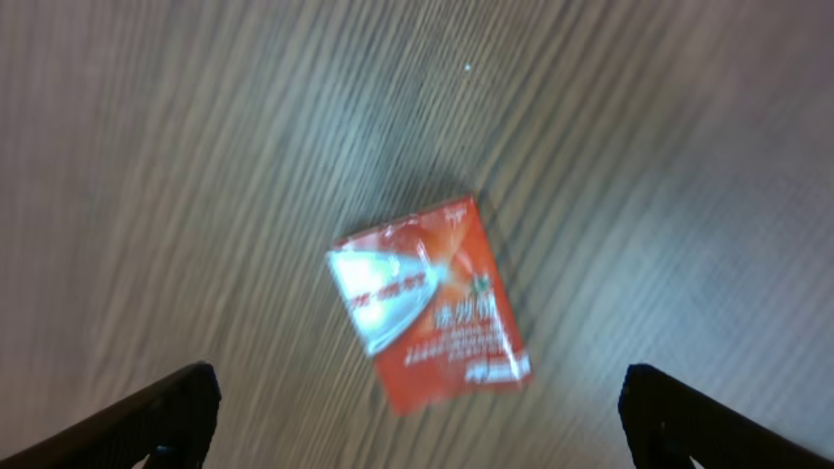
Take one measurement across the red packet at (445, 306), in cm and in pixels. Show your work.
True size ≈ 6.9 cm
Edges: (360, 336), (504, 287)
Size in pixels = √((504 - 360)² + (336 - 287)²) = 152 px
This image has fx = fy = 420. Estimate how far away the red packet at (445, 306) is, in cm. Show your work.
Depth = focal length · true size / size in pixels = 420 · 6.9 / 152 = 19.1 cm
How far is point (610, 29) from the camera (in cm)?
18.0
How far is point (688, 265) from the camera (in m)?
0.200
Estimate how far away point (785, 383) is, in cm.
20.9
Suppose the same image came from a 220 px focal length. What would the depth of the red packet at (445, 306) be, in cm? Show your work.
Depth = focal length · true size / size in pixels = 220 · 6.9 / 152 = 10.0 cm
